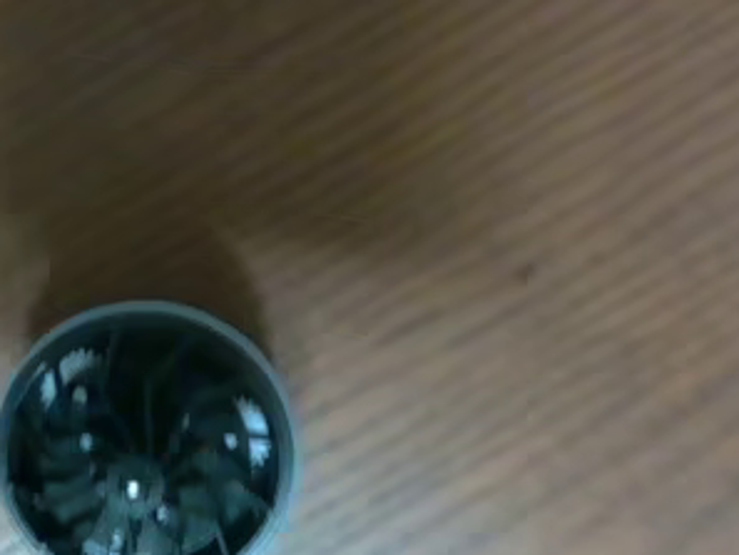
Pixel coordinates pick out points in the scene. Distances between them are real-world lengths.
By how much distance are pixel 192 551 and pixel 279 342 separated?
0.044 metres

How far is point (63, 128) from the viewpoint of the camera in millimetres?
145

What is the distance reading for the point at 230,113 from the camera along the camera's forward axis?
0.151 m

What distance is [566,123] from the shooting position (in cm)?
16.3

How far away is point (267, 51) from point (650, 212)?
7.9cm

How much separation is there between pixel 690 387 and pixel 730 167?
42mm

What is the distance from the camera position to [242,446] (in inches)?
5.11

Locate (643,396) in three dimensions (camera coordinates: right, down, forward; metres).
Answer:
(0.052, 0.024, 0.170)

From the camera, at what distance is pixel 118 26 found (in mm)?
146

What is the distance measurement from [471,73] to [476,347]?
0.051 m

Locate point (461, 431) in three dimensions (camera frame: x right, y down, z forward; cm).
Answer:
(1.7, 3.0, 16.3)

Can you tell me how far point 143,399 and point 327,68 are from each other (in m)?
0.070

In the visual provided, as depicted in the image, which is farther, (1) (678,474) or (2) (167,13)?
(1) (678,474)

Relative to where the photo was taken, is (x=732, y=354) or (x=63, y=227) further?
(x=732, y=354)

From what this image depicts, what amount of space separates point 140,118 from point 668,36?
0.099 m

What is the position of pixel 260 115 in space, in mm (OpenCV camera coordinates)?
(-21, -30, 152)

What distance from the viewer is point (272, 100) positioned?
0.500 ft

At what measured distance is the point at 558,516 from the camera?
0.551 feet

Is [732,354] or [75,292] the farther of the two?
[732,354]

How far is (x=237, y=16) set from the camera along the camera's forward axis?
0.150 m

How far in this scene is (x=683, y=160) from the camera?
16.8 centimetres
